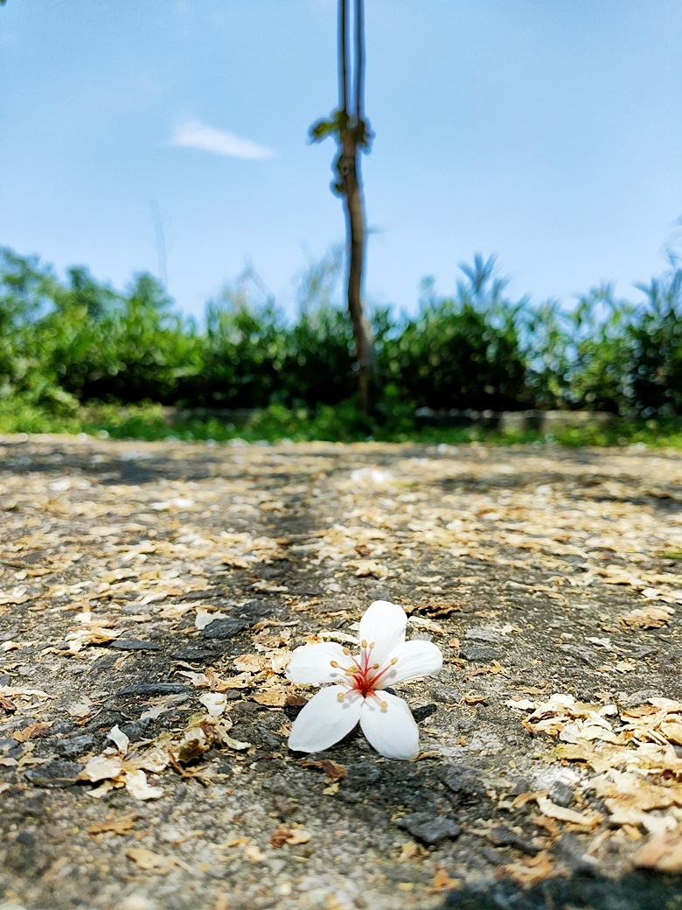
[request] Does a 8 centimetres opening suffice to grasp the white flower near 363,686 across its width? True or false?
[reply] True
[request] Tell me which of the dry leaf near 567,814 and the small stone near 156,689 sits nearer to the lens.
[reply] The dry leaf
[request] Give me a length estimate for the white petal near 324,720. A rough figure will do.
[reply] 2 centimetres
[request] Compute the real length of the small stone near 156,689. A rough figure will do.
[reply] 2 centimetres
[request] 3 centimetres of clearance, enough for the white petal near 324,720? True or false?
[reply] True
[request] Between the pebble near 429,827 and the white flower near 363,686, which is further from where the shot was taken?
[reply] The white flower
